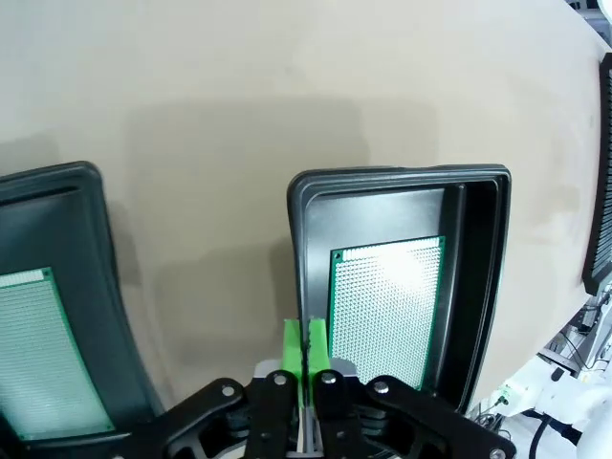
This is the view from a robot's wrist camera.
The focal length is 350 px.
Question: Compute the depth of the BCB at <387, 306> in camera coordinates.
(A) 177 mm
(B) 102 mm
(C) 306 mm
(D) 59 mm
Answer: A

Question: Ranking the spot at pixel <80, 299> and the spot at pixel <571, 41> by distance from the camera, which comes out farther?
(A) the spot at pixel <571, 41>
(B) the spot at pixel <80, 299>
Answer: A

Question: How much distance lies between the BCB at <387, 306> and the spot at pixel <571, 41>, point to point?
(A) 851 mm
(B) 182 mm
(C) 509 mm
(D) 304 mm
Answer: C

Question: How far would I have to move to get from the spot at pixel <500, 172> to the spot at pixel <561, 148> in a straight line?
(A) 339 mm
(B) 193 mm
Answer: A

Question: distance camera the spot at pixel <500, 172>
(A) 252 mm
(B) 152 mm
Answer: B

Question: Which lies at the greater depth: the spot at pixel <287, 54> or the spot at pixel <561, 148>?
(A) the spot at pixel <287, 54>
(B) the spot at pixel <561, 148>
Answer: B

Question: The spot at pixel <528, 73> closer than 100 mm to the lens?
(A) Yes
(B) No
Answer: B

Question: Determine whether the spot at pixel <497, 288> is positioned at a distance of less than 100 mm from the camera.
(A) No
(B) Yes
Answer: A

